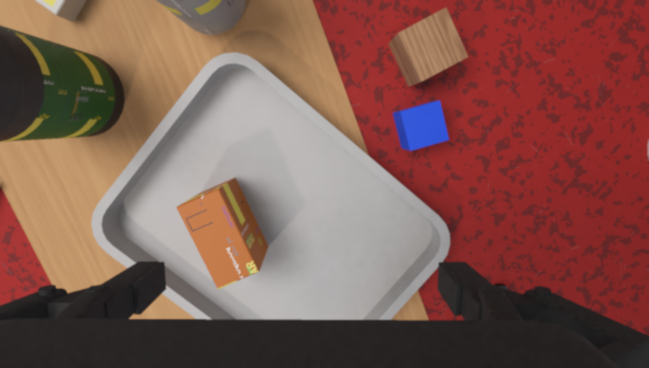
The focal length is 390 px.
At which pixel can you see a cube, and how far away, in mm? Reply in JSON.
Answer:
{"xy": [421, 126], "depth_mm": 293}

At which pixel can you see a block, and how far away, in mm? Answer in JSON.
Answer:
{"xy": [428, 47], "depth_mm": 278}

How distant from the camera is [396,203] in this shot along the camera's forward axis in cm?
32.8

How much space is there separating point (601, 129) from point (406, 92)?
167 millimetres

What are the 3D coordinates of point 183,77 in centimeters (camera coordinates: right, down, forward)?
(-11.1, -8.4, 31.1)

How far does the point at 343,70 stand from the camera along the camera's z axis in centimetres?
31.5

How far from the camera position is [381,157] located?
12.83 inches

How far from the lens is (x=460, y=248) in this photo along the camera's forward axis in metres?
0.339

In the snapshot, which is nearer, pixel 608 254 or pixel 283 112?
pixel 283 112

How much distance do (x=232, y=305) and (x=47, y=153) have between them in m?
0.193

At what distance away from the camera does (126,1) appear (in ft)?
0.989

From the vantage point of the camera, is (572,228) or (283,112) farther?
(572,228)

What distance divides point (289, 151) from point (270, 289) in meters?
0.119

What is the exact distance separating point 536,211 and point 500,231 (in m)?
0.035

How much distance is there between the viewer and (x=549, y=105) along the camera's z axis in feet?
1.060

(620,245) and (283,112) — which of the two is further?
(620,245)

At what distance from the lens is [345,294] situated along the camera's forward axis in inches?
13.32

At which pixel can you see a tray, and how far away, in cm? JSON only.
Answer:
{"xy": [291, 196], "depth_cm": 32.4}

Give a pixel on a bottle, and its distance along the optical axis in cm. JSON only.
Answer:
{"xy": [54, 90], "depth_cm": 22.8}

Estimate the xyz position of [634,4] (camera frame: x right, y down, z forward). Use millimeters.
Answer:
(246, -142, 313)

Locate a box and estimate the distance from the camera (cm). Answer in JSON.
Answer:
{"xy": [225, 232], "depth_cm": 26.8}

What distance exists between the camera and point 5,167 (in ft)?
1.043
